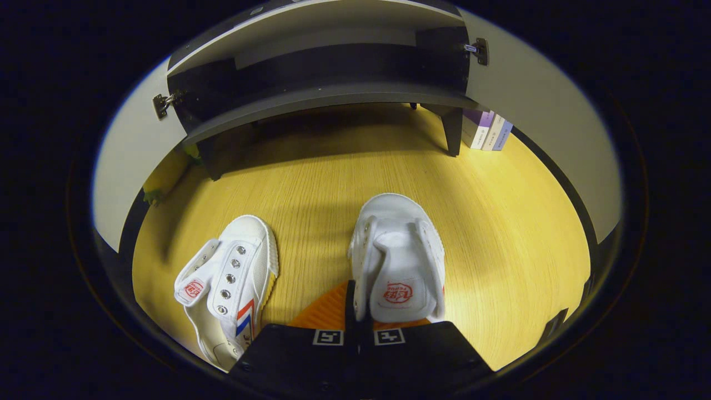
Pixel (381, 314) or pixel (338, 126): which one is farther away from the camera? pixel (338, 126)
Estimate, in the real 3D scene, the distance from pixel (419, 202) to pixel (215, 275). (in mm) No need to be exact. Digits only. 236
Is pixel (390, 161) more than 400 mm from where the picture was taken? No.
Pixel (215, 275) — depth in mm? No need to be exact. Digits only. 97
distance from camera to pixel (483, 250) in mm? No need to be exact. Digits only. 163
